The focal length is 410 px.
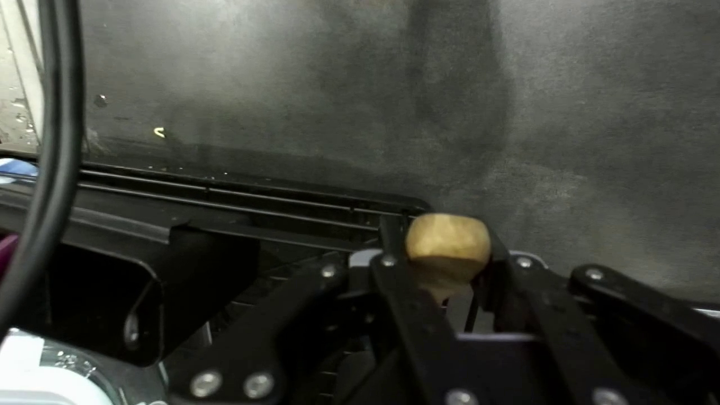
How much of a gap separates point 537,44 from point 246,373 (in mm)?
280

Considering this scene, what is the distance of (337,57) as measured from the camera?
0.30 metres

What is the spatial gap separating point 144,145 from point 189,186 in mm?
85

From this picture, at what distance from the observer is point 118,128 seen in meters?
0.34

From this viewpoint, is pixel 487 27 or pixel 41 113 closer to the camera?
pixel 487 27

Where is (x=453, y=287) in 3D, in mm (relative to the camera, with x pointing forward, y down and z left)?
(149, 31, -33)

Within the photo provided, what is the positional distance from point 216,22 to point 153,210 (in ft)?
0.49

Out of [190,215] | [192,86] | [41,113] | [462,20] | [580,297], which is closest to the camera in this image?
[580,297]

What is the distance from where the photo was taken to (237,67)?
31.0 centimetres

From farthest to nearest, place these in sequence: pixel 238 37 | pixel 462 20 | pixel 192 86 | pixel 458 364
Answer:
pixel 192 86
pixel 238 37
pixel 462 20
pixel 458 364

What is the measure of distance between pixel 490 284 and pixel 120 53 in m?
0.32

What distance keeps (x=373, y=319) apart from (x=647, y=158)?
280 mm

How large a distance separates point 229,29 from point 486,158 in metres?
0.21

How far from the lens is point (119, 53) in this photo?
1.040ft

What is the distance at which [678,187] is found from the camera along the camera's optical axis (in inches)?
12.07

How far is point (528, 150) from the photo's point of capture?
30.9 centimetres

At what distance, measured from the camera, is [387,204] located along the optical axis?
11.60 inches

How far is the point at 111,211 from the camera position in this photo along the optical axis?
0.701 feet

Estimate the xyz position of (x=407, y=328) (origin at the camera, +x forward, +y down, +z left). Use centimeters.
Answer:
(9.0, 2.7, -1.0)

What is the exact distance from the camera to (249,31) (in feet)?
0.98

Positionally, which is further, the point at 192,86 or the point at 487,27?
the point at 192,86

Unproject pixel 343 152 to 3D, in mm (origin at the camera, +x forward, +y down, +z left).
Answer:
(328, -40, 14)

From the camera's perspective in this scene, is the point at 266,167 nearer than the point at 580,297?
No
